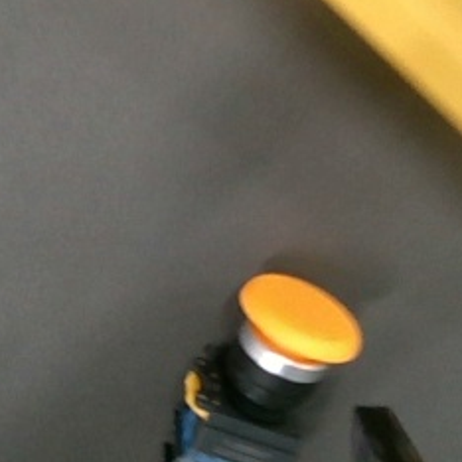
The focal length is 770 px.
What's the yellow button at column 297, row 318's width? 1.6 inches
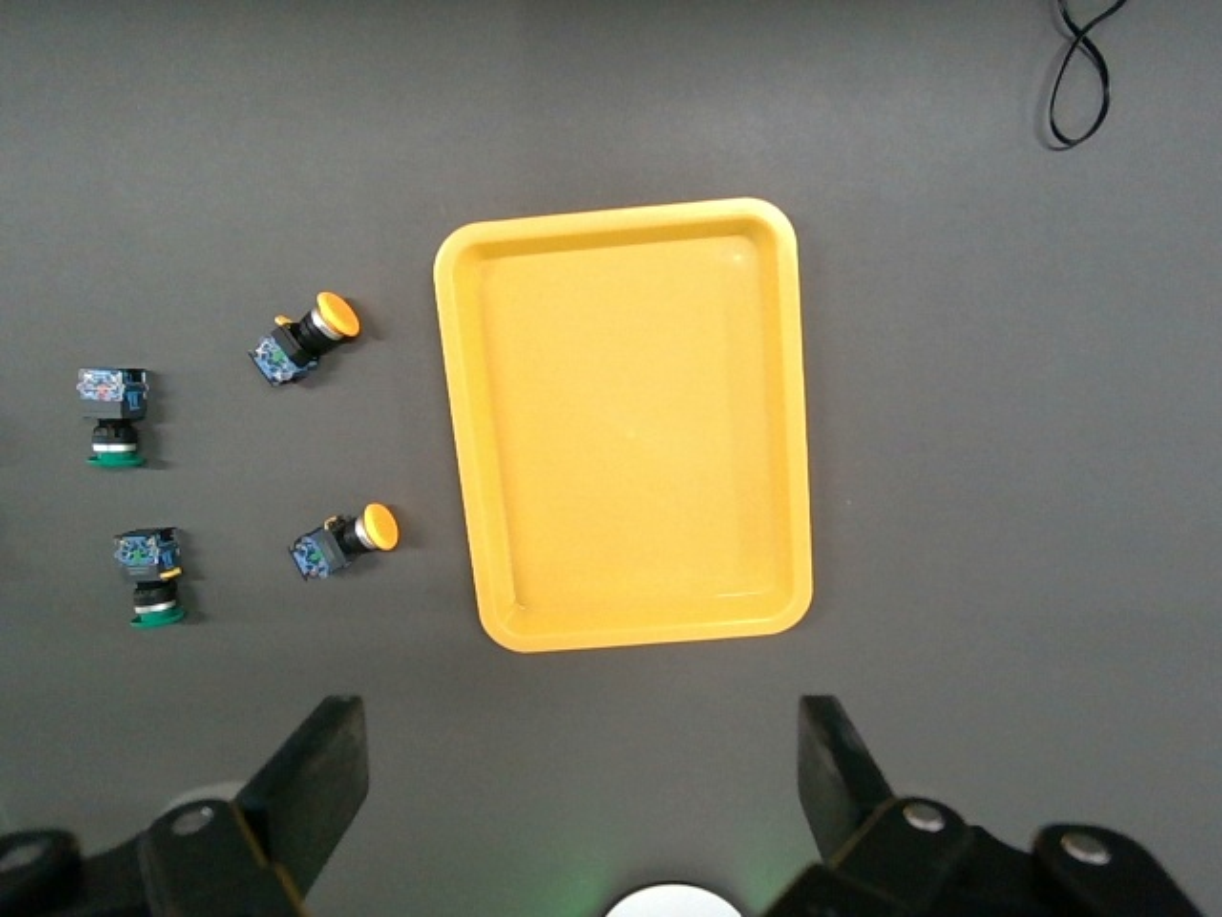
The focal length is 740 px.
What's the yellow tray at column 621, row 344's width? 10.3 inches
